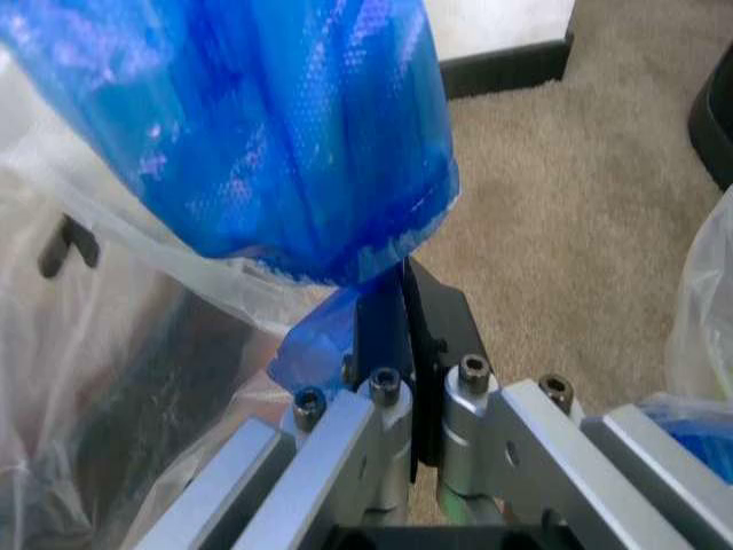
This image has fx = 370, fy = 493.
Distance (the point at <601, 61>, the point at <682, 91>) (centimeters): 11
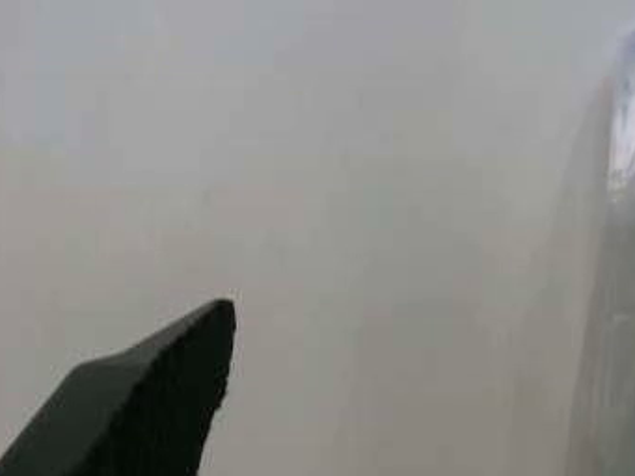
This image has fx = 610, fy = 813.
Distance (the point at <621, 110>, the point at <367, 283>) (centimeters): 21
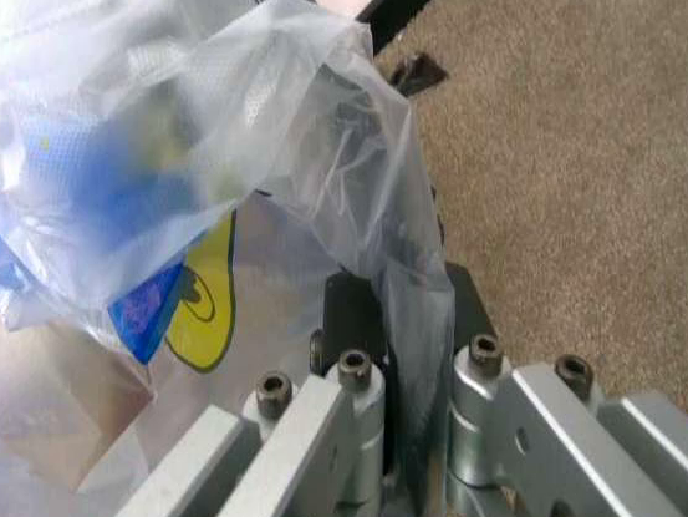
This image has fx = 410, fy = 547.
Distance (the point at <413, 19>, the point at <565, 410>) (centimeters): 47
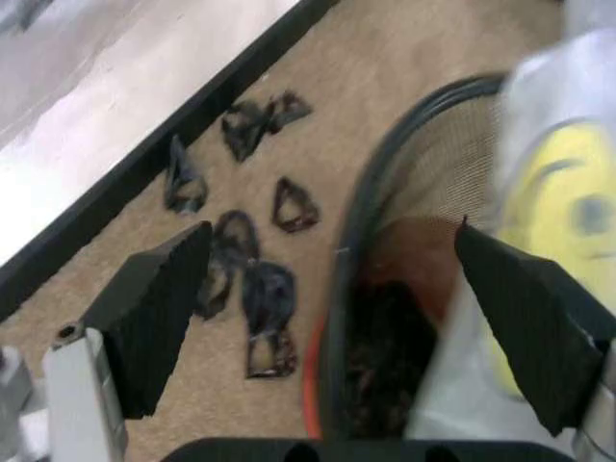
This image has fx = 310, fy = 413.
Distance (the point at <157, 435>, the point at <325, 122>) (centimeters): 36
